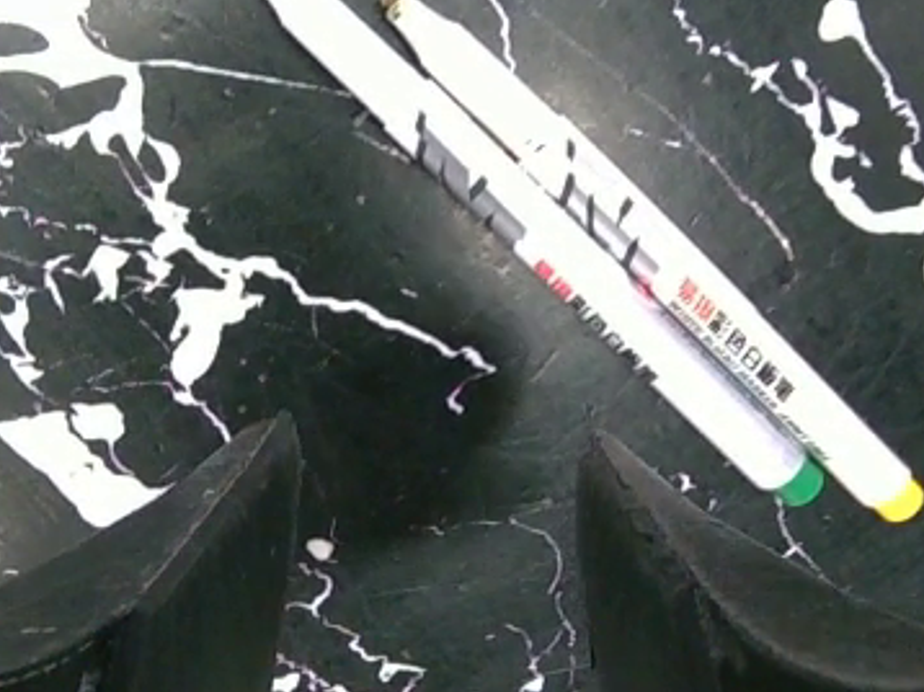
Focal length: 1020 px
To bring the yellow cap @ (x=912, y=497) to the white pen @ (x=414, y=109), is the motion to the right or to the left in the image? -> Left
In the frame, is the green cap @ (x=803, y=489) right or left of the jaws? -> Right
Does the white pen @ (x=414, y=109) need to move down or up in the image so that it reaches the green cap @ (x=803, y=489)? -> Down
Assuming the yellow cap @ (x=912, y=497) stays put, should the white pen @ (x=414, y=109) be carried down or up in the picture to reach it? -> Down
